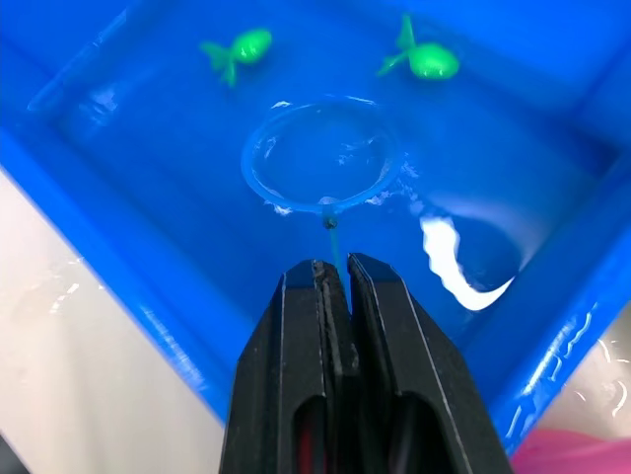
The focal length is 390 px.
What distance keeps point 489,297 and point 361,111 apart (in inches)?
3.92

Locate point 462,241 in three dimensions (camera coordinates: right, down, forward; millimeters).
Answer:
(60, 3, 157)

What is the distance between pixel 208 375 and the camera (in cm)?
10.6

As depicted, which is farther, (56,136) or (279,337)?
(56,136)

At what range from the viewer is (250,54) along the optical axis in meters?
0.20

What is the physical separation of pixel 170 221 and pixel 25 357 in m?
0.11

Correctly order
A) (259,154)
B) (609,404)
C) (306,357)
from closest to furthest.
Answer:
(306,357), (609,404), (259,154)

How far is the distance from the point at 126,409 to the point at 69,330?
5.5 cm

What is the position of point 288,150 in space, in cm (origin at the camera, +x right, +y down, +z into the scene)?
(-1.3, -3.9, 18.1)

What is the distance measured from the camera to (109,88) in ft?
0.74

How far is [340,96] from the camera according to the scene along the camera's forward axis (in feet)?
0.61

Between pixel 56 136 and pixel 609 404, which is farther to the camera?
pixel 56 136

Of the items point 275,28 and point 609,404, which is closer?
point 609,404

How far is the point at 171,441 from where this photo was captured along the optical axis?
6.95 inches

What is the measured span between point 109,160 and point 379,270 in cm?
19.0

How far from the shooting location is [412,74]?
0.599 ft

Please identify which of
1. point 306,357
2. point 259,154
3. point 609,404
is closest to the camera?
point 306,357

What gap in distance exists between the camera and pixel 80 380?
0.639ft

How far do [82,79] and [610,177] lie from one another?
0.28m

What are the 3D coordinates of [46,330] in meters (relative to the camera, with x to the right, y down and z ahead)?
(-0.146, 0.052, 0.207)

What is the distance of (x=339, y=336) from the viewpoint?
66mm

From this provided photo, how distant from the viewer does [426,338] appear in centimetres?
6.4

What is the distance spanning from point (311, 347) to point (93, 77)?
0.24 m
